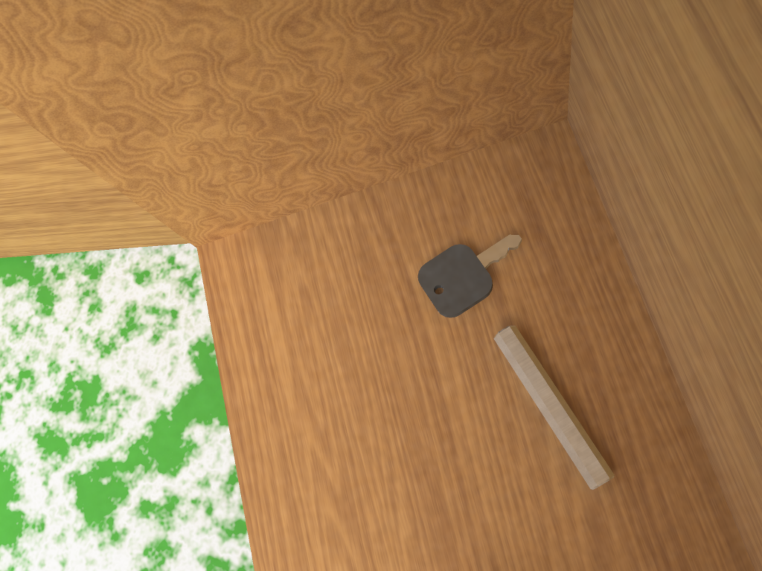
the key at (462, 276) camera depth	28 cm
depth at the spot at (574, 173)	29 cm
depth separation the spot at (710, 348) to the spot at (492, 533)	5 cm
